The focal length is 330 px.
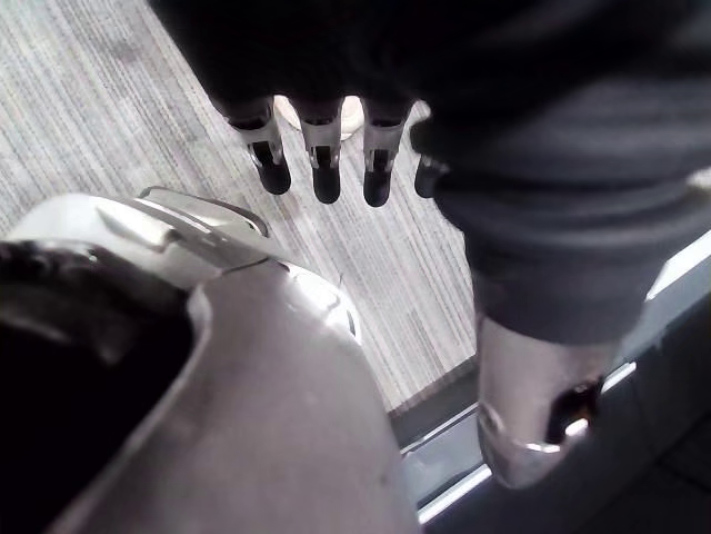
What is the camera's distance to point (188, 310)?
0.386ft

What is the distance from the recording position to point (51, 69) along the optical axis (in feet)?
1.50

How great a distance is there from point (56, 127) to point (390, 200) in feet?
1.62

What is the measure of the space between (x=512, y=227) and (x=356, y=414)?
100 millimetres

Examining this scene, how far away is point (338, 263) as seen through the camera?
0.57 meters

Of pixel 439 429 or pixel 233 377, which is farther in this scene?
pixel 439 429

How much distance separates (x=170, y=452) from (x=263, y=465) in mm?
23

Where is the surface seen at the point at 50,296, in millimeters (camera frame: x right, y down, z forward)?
(-92, 6, 98)

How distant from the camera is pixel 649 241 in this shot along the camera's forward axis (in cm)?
6.1

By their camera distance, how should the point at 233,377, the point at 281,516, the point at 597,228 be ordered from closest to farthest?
the point at 597,228
the point at 281,516
the point at 233,377

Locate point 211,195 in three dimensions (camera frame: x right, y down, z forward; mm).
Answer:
(-237, -125, 519)

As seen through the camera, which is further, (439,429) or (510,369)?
(439,429)

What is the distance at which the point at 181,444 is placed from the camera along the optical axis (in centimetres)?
8.4

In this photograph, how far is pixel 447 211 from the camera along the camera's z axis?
0.250 feet

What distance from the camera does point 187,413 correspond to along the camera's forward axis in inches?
3.55

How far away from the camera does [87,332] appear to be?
0.313 feet

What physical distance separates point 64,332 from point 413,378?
0.59m

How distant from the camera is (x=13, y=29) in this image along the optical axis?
44.1 cm

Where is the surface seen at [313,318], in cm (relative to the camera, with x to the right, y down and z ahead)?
(-2.8, 2.3, 18.0)

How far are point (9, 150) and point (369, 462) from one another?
63.5cm

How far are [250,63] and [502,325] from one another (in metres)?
0.09

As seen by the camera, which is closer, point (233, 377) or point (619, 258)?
point (619, 258)

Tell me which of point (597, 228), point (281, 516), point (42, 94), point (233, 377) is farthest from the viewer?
point (42, 94)
